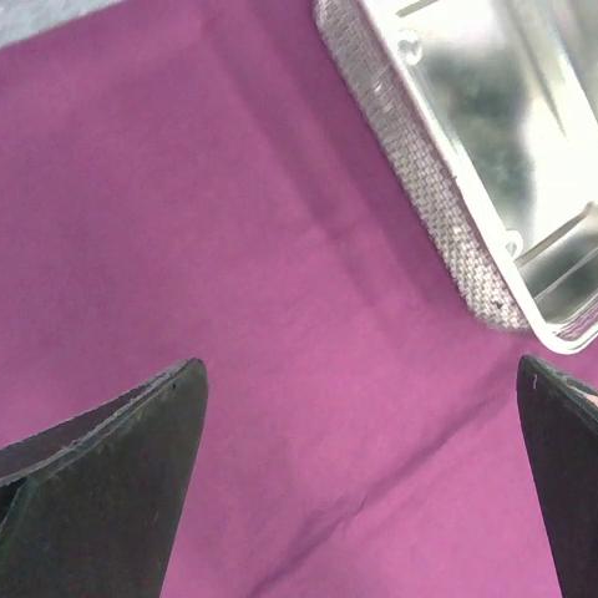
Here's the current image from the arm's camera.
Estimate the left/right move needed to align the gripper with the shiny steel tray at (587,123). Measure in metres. Around 0.159 metres to the right.
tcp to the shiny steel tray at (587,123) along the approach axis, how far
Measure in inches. About 10.0 inches, forward only.
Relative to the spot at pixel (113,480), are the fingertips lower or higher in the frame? The fingertips are higher in the frame.
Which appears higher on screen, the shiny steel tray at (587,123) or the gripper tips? In the 2D image, the shiny steel tray at (587,123) appears higher than the gripper tips.
